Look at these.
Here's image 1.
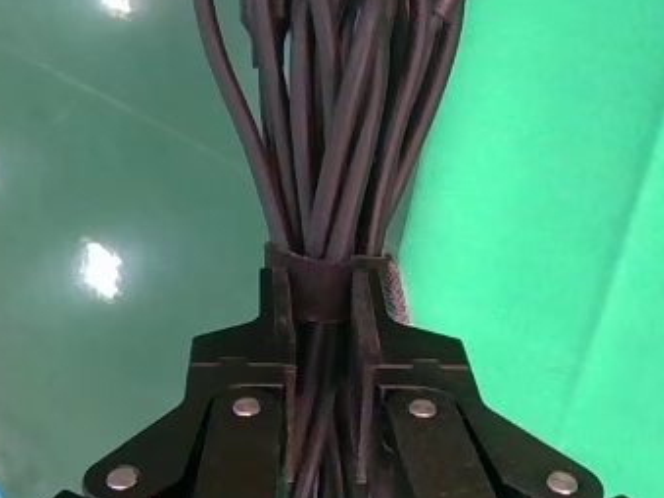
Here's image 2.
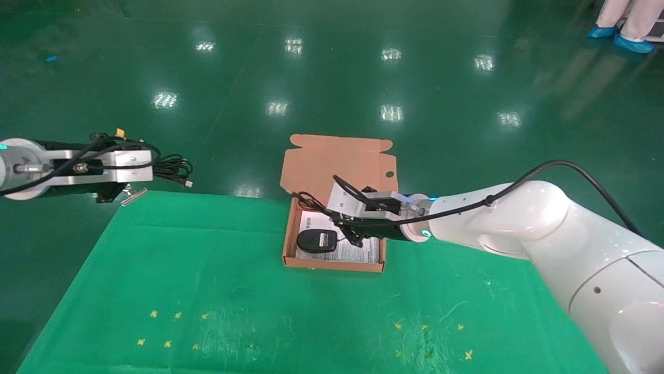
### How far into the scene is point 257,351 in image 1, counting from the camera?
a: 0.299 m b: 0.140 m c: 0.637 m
b

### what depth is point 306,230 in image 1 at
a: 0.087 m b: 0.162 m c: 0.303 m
b

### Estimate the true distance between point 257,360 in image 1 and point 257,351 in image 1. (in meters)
0.003 m

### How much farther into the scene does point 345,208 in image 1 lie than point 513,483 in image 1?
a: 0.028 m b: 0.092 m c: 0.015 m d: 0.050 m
d

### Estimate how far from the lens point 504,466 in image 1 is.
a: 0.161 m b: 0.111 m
b

